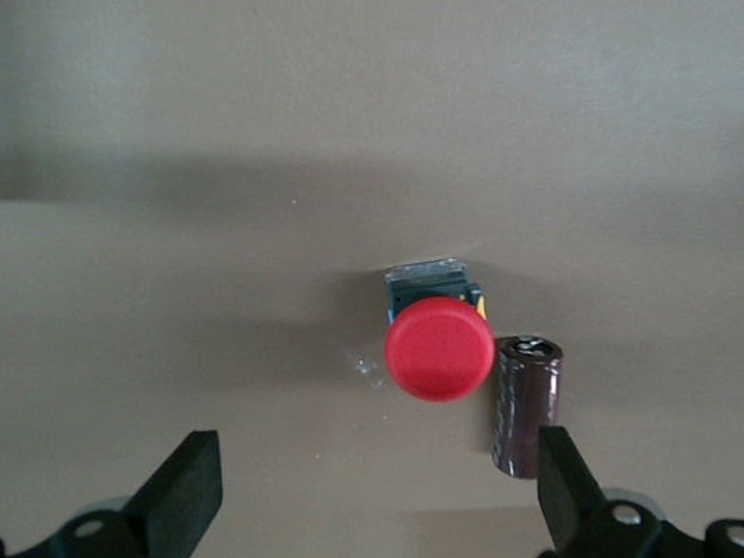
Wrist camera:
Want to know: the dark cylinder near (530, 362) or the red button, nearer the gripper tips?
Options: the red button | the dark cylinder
the red button
